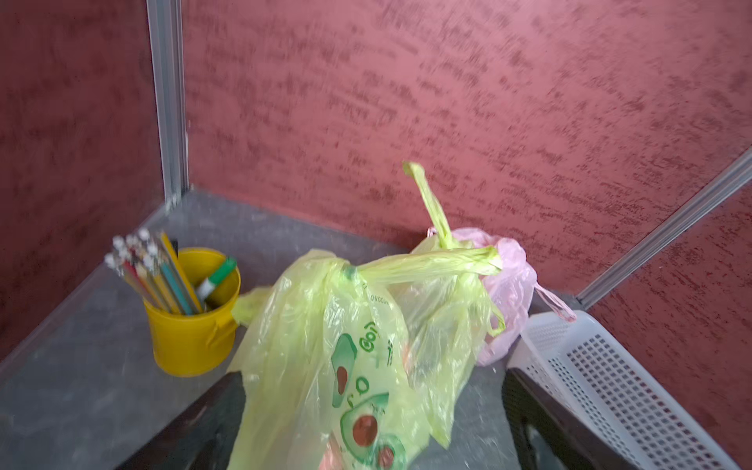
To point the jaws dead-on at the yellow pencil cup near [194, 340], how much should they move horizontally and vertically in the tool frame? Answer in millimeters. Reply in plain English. The in-plane displacement from the gripper axis to the yellow pencil cup near [194, 340] amounts to 193 mm left and 138 mm down.
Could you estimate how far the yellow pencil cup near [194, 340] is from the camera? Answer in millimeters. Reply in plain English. Seen from the camera, the yellow pencil cup near [194, 340] lies at a depth of 286 mm.
